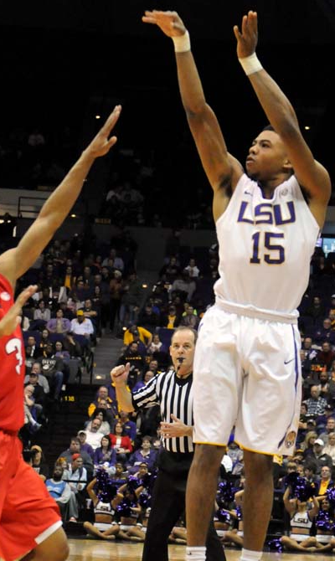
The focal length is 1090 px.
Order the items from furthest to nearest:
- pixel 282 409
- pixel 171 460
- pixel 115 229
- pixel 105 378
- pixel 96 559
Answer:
pixel 115 229, pixel 105 378, pixel 96 559, pixel 171 460, pixel 282 409

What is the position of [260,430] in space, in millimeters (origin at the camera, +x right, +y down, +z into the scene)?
(439, 713, 5164)

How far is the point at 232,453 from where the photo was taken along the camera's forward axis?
1575cm

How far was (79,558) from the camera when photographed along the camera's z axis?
12.4 metres

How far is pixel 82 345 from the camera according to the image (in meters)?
21.1

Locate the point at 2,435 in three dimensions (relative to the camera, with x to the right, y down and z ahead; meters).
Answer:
(-0.77, 0.73, 5.16)

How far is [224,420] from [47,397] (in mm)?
13998

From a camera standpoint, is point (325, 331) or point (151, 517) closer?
point (151, 517)

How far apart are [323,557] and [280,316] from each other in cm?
953

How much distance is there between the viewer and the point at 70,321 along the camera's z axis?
72.7 feet

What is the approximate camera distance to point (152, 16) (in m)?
5.37

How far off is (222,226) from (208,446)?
1071 millimetres

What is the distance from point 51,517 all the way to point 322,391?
508 inches

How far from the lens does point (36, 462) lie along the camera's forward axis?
51.1 feet

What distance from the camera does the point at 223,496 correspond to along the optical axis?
47.8 ft

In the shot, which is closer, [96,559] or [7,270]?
[7,270]

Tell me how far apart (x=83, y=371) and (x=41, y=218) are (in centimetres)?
1552

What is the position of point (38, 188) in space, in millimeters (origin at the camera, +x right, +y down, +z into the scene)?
(-3494, -2495, 29816)

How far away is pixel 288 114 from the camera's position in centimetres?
520

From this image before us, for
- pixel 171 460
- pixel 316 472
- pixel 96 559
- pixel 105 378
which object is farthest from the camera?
pixel 105 378

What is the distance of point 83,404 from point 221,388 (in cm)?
1487

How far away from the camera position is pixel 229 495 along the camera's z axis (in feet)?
48.0

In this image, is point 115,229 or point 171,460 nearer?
point 171,460
